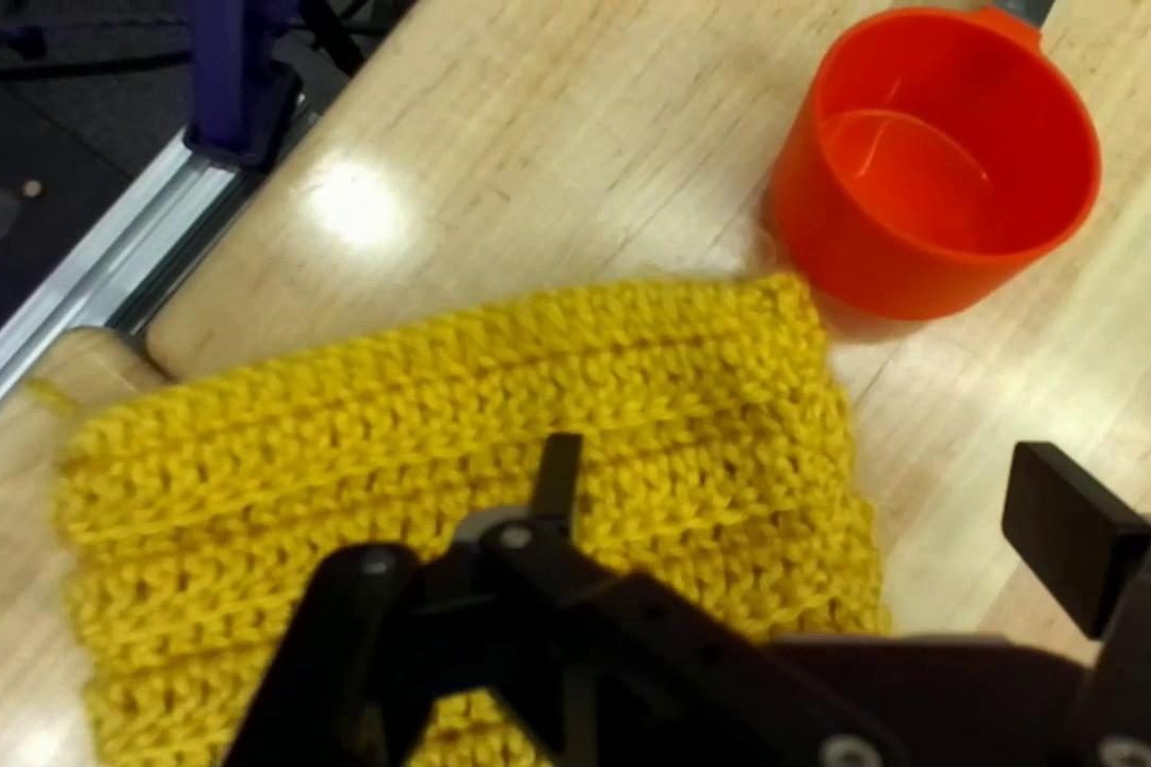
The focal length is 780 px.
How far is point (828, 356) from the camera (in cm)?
19.2
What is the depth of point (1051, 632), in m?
0.186
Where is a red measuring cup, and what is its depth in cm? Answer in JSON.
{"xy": [937, 168], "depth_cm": 19.7}
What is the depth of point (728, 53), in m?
0.200
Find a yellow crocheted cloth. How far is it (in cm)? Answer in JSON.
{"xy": [340, 445], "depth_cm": 16.5}
